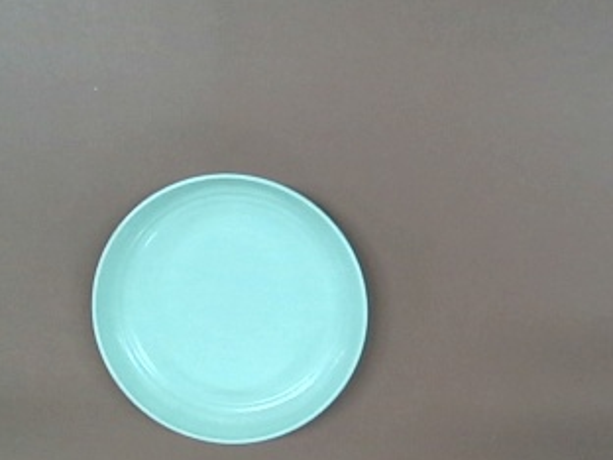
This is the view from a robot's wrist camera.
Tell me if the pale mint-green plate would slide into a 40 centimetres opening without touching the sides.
yes
